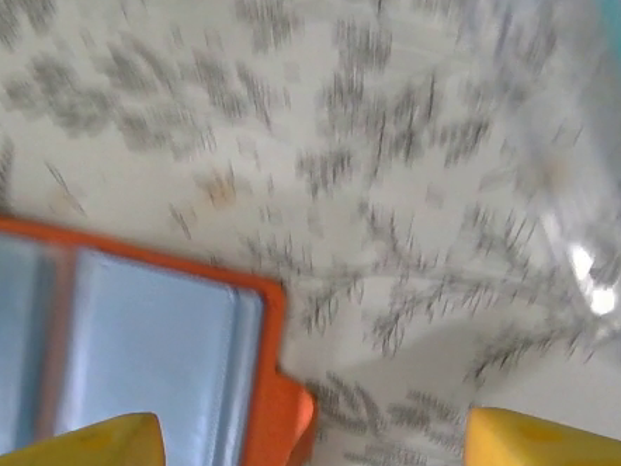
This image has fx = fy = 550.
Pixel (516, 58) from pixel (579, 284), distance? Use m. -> 0.066 m
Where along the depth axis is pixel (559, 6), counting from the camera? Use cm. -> 14.9 cm
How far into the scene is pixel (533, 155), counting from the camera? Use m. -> 0.154 m
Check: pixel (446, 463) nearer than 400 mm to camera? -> Yes
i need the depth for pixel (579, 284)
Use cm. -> 15.4 cm
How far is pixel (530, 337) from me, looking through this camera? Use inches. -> 6.2 in
